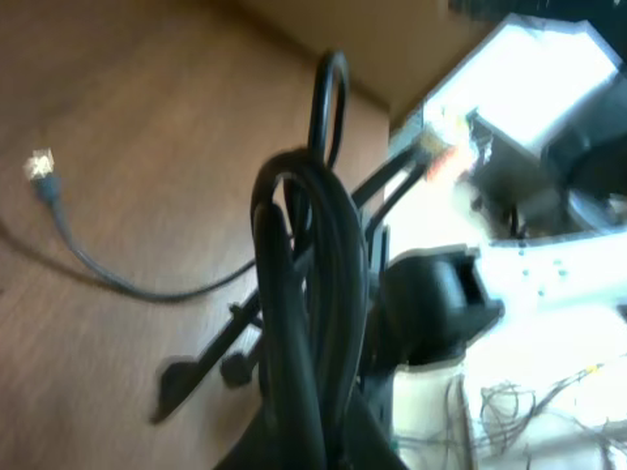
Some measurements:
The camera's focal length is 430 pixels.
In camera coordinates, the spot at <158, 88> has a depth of 50.4 cm.
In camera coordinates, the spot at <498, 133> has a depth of 250.9 cm.
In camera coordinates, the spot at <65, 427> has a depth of 28.1 cm.
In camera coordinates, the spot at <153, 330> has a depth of 34.5 cm.
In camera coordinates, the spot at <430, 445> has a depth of 151.9 cm.
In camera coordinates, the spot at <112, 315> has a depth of 33.6 cm.
